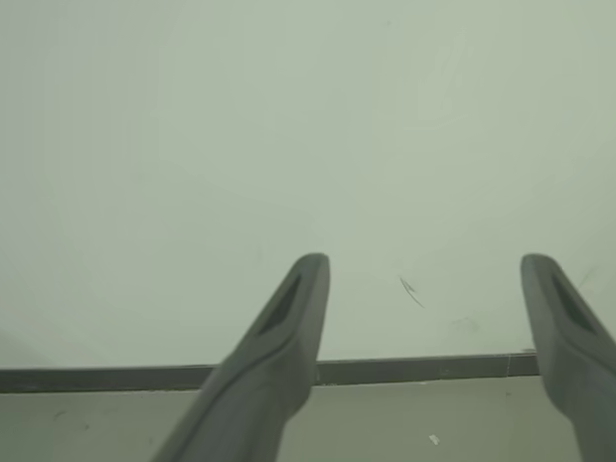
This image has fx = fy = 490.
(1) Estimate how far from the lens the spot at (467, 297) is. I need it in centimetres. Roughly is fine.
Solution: 66 cm
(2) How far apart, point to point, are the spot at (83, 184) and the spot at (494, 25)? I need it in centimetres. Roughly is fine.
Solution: 51 cm
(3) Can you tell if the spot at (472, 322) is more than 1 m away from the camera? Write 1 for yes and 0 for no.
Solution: 0
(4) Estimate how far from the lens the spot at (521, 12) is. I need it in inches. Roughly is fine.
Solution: 18 in
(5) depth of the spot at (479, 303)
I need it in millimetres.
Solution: 659 mm
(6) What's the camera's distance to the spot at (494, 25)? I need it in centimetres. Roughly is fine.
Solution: 47 cm
